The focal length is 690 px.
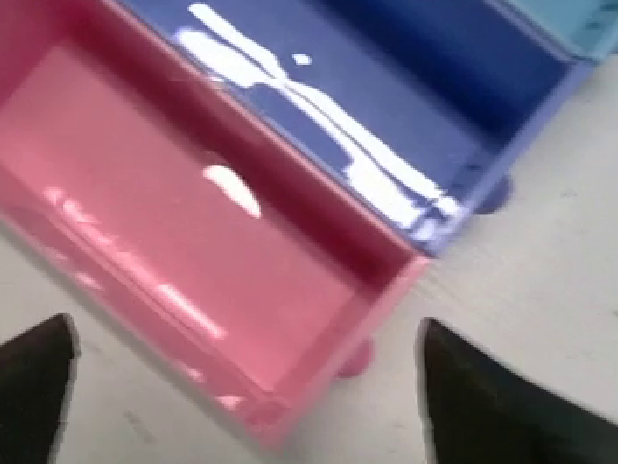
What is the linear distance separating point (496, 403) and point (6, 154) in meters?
0.234

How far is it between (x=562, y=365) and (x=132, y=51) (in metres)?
0.202

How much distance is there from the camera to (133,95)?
274mm

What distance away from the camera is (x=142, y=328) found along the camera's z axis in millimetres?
211

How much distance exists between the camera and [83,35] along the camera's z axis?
27.2 centimetres

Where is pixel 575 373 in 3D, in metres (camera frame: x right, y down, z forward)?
(0.104, 0.056, 0.270)

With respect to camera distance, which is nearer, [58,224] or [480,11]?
[480,11]

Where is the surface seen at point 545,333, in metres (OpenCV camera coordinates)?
(0.092, 0.040, 0.272)

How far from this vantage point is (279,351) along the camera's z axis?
0.267 meters

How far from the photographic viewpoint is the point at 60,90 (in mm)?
274

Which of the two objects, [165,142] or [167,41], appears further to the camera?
[165,142]

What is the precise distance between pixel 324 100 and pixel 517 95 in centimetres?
7.4

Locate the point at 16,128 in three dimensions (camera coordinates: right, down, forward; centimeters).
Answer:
(-11.8, -4.2, 27.2)

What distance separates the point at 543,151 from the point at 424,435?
12.2 centimetres

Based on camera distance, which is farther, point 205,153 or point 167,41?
point 205,153

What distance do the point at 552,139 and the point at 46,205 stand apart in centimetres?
20.4

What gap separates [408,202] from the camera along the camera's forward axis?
0.896 ft

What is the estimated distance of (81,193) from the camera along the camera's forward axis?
0.271m

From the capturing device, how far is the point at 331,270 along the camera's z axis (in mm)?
270

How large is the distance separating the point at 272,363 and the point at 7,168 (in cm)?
13.2

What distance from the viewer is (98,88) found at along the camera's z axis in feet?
0.900
